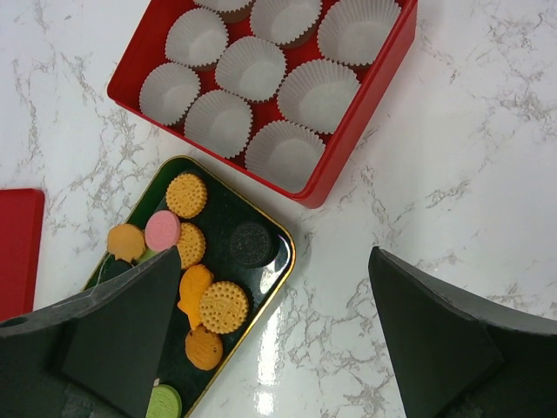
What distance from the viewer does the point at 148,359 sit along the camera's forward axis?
0.372 ft

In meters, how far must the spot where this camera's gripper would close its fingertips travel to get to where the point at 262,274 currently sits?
0.188

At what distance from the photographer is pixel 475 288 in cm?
27.5

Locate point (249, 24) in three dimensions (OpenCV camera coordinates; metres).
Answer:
(-0.030, -0.199, 0.364)

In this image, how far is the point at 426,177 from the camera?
11.75 inches

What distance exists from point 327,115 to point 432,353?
25.6 cm

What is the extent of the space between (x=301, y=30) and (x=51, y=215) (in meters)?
0.384

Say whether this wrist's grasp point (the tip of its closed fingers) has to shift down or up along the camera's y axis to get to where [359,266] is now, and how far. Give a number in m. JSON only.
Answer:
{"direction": "down", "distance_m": 0.030}

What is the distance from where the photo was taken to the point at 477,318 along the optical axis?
0.239 feet

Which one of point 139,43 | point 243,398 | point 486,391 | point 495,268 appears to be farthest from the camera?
point 139,43

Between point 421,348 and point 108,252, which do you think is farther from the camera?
point 108,252

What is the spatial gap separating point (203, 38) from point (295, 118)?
5.87 inches

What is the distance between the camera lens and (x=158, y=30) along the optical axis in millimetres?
369

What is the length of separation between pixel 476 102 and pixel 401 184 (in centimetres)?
9.4

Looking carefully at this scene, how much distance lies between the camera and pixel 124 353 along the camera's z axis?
96 millimetres

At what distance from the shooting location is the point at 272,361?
32.2 centimetres

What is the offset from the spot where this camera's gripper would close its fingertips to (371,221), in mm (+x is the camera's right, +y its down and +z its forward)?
(87, -10, 160)

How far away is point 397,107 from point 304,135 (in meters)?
0.090

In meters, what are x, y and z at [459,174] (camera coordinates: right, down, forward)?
(0.156, -0.030, 0.290)

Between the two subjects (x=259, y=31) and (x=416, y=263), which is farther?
(x=259, y=31)

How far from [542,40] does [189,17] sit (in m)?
0.338

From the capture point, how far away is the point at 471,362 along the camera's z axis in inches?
2.79

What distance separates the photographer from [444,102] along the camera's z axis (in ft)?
0.990

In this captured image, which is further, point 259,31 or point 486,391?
point 259,31

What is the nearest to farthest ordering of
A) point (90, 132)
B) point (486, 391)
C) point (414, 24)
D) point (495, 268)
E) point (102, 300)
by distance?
1. point (486, 391)
2. point (102, 300)
3. point (495, 268)
4. point (414, 24)
5. point (90, 132)

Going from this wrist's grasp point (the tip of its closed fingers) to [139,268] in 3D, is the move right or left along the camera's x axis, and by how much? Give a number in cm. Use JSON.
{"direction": "left", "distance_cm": 4.5}

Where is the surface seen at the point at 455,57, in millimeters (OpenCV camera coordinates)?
(161, -138, 303)
